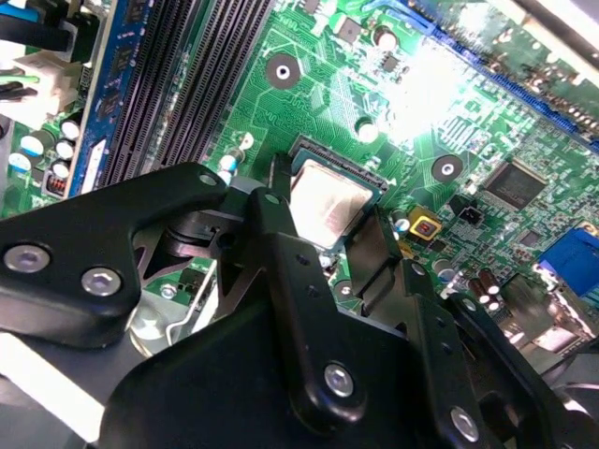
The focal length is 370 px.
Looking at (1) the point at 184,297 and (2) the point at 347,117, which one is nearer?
(2) the point at 347,117

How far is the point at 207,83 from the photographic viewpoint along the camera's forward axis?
130mm

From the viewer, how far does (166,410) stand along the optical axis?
5.3cm

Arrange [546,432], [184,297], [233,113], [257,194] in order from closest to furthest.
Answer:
[546,432] < [257,194] < [233,113] < [184,297]

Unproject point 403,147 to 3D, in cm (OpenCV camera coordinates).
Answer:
(4.1, -2.9, 14.4)

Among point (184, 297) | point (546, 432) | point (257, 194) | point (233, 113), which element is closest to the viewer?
point (546, 432)

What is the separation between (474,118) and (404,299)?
0.08m

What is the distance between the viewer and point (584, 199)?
15.5cm

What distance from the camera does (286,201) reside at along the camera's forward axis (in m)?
0.12

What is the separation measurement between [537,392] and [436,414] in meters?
0.04

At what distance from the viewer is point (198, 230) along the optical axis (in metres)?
0.11

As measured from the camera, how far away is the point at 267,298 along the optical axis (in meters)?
0.08

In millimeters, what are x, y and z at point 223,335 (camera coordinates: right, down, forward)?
(-14, 21, 69)

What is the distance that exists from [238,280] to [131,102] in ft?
0.25

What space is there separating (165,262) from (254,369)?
0.05 meters

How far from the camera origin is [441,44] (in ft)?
0.41

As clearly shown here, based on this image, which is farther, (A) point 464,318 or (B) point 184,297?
(B) point 184,297

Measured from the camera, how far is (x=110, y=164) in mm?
141

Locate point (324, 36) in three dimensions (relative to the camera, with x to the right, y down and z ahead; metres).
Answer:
(0.009, -0.062, 0.123)

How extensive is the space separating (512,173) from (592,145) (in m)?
0.03

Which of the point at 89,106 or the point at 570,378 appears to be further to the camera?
the point at 570,378

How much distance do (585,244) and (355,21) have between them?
0.442 feet

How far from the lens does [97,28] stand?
0.11m
